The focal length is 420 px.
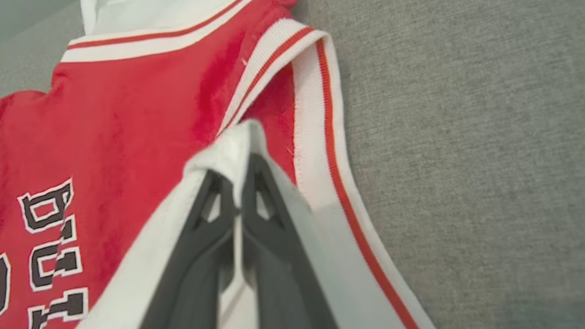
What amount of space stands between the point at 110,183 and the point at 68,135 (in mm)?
49

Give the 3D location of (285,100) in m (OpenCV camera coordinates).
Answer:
(-0.003, -0.028, 0.182)

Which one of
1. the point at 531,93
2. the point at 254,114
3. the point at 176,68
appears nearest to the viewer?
the point at 531,93

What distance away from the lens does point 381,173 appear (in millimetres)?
162

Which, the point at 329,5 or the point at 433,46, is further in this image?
the point at 329,5

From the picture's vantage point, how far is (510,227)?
0.143 meters

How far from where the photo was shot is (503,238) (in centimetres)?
14.3

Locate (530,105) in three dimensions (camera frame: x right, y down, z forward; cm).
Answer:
(7.9, -2.0, 15.2)

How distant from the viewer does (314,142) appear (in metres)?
0.172

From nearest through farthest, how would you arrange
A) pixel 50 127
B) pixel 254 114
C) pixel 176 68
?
pixel 254 114
pixel 176 68
pixel 50 127

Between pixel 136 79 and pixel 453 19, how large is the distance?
0.152 metres

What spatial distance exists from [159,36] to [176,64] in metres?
0.029

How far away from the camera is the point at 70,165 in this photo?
0.214m

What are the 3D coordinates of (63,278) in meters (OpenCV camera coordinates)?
(-0.113, 0.058, 0.195)

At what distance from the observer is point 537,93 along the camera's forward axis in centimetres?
15.3

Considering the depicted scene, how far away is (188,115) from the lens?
19.2 cm

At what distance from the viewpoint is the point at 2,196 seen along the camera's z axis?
23.5cm

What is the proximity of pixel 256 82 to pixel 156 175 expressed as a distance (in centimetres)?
6.6

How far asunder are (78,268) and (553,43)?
216 millimetres

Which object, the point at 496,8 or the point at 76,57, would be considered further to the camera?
the point at 76,57

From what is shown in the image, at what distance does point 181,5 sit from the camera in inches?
9.03

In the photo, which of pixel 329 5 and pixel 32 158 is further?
pixel 32 158
